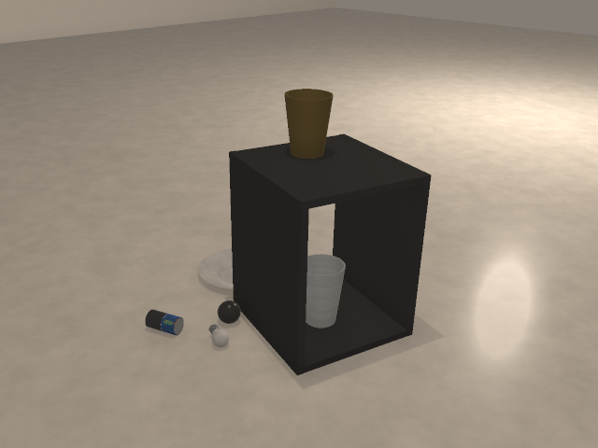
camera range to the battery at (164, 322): 109.0 centimetres
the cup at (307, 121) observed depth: 101.0 centimetres
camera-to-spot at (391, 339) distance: 109.4 centimetres
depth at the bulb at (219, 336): 105.7 centimetres
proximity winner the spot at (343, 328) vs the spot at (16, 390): The spot at (16, 390)
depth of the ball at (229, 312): 111.3 centimetres
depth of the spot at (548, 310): 120.0 centimetres
